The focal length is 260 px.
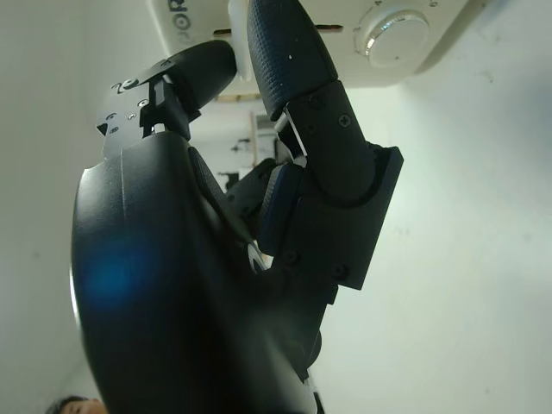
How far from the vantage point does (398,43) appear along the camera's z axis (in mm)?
128

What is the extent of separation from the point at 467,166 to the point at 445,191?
2.4 cm

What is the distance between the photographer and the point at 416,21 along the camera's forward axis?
0.119m

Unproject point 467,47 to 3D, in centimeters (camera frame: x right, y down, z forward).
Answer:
(10.7, -8.3, 13.7)

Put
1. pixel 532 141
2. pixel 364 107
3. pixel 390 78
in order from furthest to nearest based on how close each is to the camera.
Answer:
pixel 364 107 > pixel 390 78 > pixel 532 141

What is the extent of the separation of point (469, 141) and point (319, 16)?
0.106 meters

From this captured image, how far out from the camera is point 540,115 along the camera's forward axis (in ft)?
0.339

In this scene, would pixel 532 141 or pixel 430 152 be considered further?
pixel 430 152

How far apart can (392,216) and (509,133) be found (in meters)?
0.124

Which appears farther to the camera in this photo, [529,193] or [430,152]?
[430,152]

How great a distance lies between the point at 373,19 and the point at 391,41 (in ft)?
0.045

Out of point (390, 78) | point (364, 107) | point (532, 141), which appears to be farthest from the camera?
point (364, 107)

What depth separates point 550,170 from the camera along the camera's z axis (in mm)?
102

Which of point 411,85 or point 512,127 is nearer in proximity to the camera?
point 512,127

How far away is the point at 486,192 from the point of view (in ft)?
0.443

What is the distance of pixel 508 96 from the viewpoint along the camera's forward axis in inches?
4.61

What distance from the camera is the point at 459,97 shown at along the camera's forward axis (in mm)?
147

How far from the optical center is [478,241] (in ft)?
0.474

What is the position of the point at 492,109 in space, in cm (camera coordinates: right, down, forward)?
(11.2, -4.5, 12.7)

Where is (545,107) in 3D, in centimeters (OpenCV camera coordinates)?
(11.3, -3.8, 10.1)

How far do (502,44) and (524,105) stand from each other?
33 millimetres

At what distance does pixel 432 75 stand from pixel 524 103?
6.9 cm

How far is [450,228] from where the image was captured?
0.542ft
